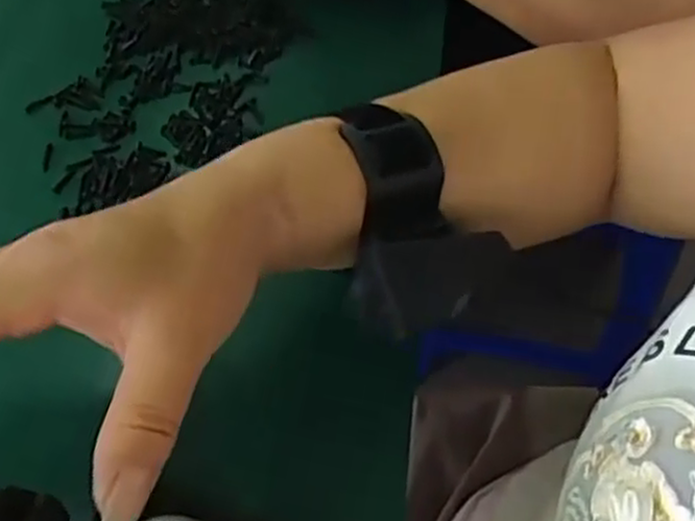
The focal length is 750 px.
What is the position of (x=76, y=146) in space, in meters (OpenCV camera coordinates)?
(-0.147, -0.063, 0.406)

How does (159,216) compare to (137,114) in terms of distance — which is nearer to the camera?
(159,216)

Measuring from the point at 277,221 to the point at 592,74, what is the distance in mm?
172

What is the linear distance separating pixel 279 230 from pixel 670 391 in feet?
0.459

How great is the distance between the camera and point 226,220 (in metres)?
0.251

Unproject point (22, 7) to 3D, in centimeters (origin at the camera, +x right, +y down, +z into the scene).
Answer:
(-32.8, -25.6, 74.0)

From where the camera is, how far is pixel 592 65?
0.337 metres

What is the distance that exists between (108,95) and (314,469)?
10.87 inches

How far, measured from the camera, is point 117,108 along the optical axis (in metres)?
0.423

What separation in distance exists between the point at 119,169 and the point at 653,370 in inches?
10.94

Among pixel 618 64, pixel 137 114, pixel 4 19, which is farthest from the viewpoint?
pixel 4 19

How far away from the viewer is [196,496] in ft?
1.668

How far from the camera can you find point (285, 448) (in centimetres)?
51.9

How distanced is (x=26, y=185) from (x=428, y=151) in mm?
231

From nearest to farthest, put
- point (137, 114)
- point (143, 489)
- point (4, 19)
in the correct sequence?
1. point (143, 489)
2. point (137, 114)
3. point (4, 19)

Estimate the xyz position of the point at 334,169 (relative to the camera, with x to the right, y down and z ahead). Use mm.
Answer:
(-5, -34, 276)

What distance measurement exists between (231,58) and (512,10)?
18.3 cm

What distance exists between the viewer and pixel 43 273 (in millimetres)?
225

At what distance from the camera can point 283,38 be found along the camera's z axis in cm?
46.4

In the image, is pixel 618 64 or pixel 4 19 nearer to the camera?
pixel 618 64

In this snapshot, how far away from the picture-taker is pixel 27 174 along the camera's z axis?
1.325ft

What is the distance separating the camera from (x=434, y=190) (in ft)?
0.962

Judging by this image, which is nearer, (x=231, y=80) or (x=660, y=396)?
(x=660, y=396)
